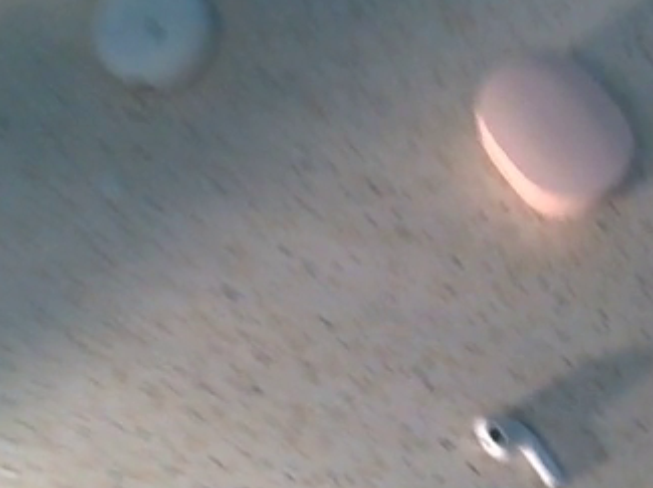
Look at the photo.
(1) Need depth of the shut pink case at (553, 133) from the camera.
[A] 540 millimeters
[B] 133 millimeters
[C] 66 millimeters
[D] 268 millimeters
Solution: D
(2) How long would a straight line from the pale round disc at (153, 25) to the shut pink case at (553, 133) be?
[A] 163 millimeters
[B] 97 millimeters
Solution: A
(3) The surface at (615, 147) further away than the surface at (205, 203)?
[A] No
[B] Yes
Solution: A
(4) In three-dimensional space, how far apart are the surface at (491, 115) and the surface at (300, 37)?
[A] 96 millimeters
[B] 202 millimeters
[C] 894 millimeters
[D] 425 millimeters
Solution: A
